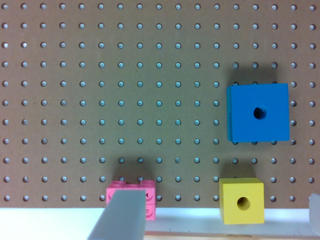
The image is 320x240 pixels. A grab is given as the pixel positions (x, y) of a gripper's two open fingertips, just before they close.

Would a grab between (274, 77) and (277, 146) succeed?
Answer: Yes

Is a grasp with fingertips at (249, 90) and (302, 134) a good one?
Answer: No

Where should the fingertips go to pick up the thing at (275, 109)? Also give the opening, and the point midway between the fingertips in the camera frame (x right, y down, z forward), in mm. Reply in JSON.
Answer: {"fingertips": [[252, 146], [253, 79]], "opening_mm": 87, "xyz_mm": [120, -9, 401]}

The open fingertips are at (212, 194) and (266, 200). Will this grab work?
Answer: Yes

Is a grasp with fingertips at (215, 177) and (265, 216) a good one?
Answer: Yes

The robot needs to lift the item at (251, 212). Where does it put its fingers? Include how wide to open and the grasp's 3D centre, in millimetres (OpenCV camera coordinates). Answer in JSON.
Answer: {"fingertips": [[211, 199], [267, 198]], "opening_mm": 73, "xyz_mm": [103, 104, 405]}

